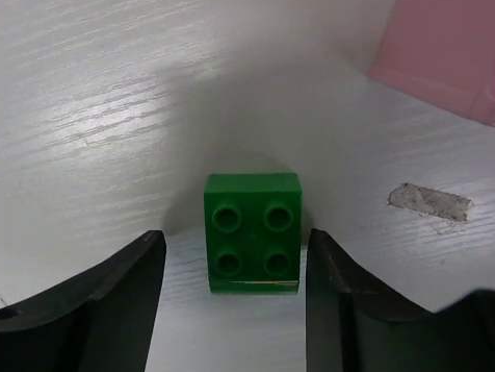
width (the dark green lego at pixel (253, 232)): 0.03 m
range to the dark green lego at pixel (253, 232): 0.14 m
